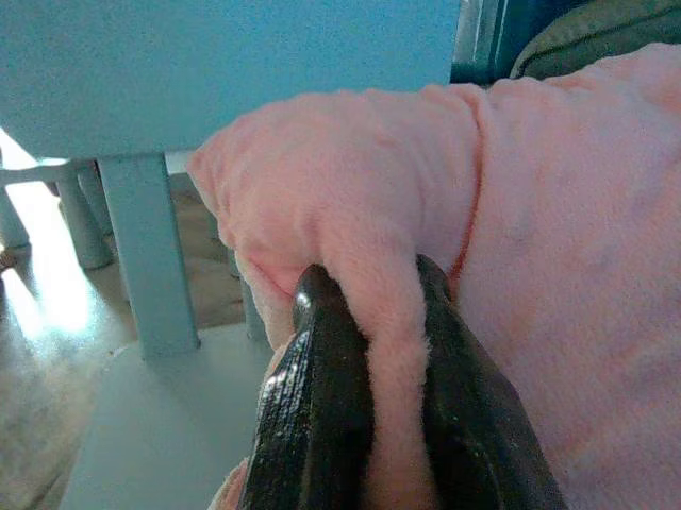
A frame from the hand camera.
Question: Tell me how far into the scene the surface at (292, 147) sits, measured from the camera.
Answer: Maybe 102 mm.

Question: Tell me how far into the scene the surface at (561, 391) sits, measured from the camera.
Answer: Maybe 84 mm.

Question: Tell me how far into the scene the surface at (310, 259) sits, measured from the camera.
Answer: Maybe 87 mm.

